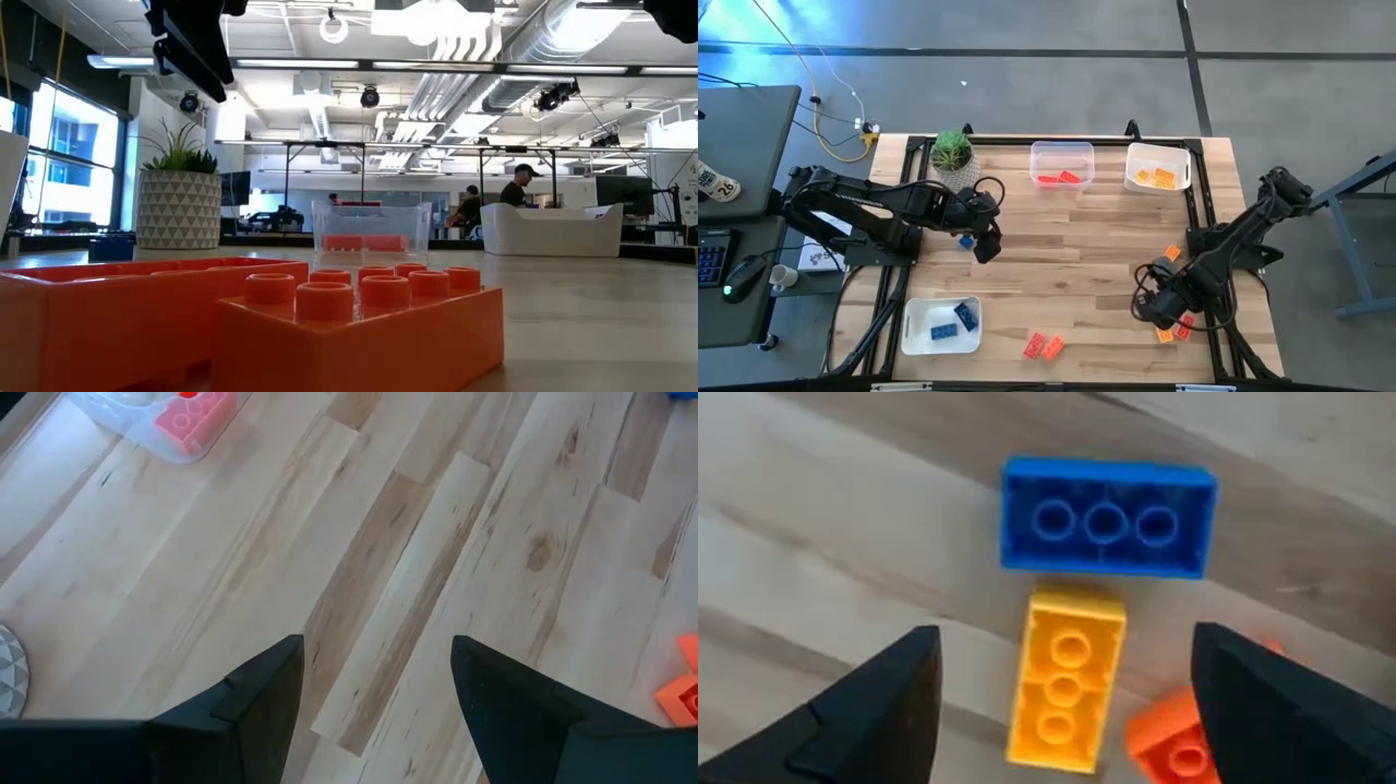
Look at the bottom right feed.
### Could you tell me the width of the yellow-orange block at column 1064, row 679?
3.3 centimetres or so.

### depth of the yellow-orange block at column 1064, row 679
21.1 centimetres.

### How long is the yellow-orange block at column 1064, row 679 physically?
It measures roughly 6.7 centimetres.

